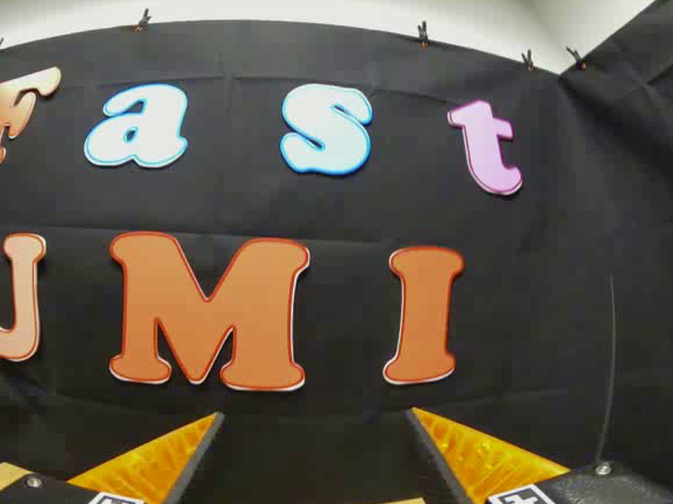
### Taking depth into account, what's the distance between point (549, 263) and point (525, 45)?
94.1 cm

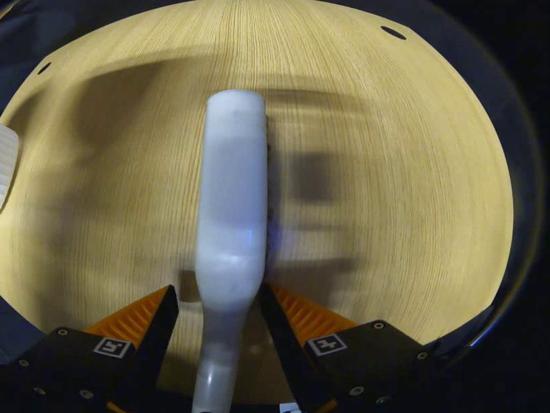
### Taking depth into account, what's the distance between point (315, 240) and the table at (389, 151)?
10.6 cm

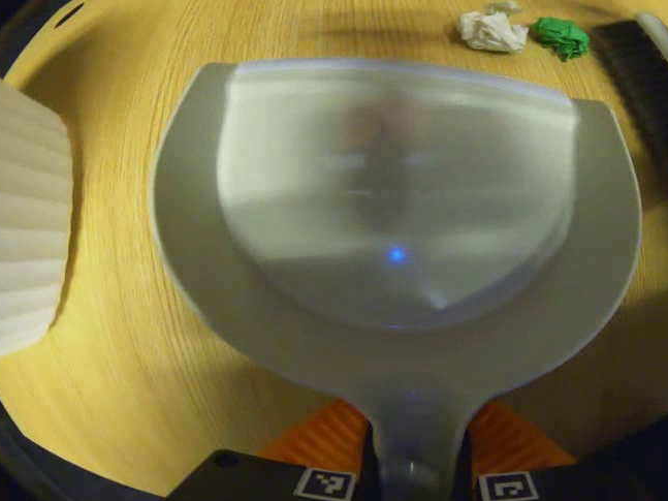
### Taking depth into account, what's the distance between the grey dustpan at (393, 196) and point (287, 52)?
12.6 cm

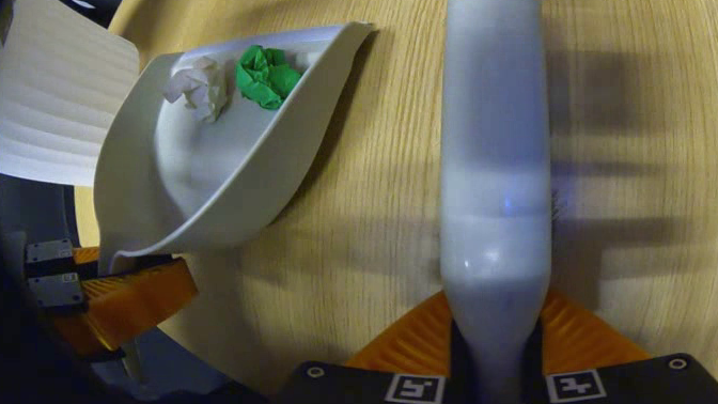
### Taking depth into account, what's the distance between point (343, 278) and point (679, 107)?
18.6 cm

